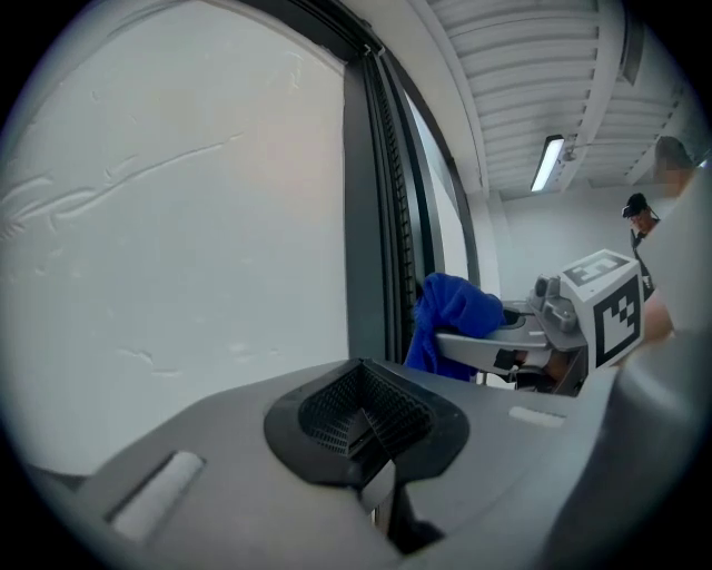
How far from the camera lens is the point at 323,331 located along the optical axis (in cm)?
17.8

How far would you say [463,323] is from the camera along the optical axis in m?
0.115

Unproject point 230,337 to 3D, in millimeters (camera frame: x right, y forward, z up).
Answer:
(-99, 108, -44)

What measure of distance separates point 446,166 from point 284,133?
2146mm

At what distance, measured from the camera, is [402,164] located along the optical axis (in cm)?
17.7

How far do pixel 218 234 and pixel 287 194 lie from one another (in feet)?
0.264

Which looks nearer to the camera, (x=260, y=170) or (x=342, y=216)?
(x=260, y=170)

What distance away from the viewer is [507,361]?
0.097m

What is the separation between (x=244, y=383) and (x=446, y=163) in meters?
2.342

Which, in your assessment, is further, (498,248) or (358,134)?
(498,248)

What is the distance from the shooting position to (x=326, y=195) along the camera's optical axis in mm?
195

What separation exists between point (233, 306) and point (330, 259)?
11.4cm

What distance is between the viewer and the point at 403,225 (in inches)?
6.84

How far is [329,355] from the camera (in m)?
0.181

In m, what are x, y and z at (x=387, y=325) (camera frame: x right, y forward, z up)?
(0.030, 0.173, -0.047)

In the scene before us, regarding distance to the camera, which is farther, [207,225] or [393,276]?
[393,276]

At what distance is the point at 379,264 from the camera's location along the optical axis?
181mm

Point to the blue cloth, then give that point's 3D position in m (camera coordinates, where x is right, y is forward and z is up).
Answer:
(451, 324), at (0.076, 0.127, -0.036)
